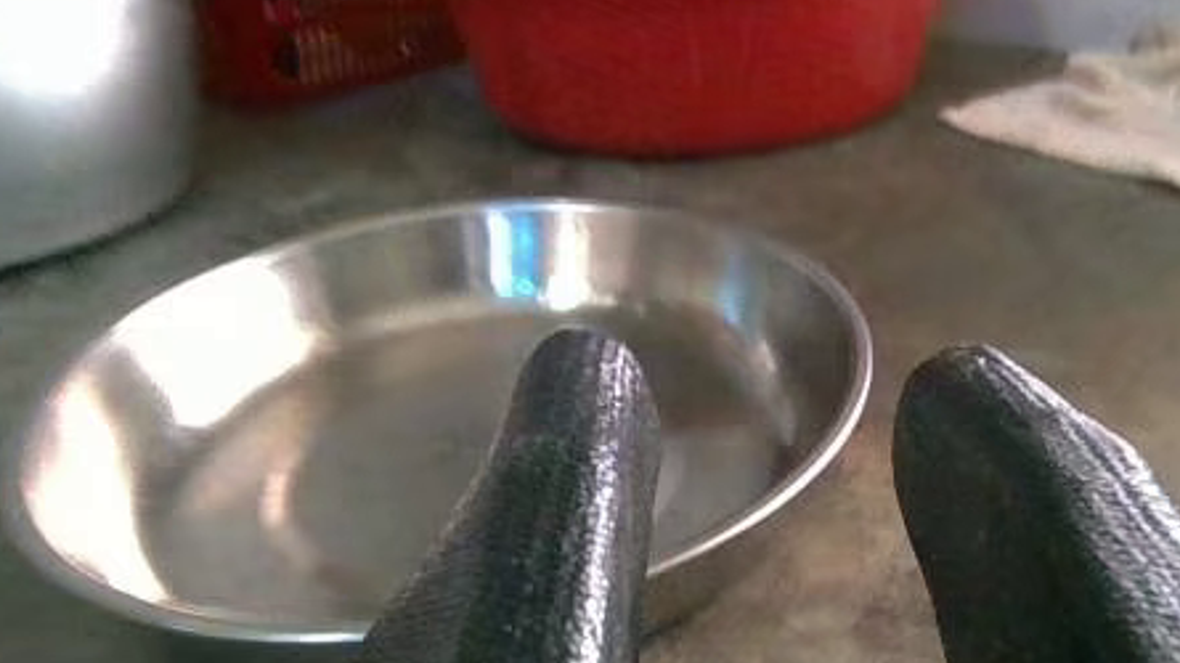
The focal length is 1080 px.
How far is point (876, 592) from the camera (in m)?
0.21
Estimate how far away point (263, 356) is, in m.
0.29
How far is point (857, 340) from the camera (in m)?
0.24
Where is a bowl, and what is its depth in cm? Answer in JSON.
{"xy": [242, 468], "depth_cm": 25.9}
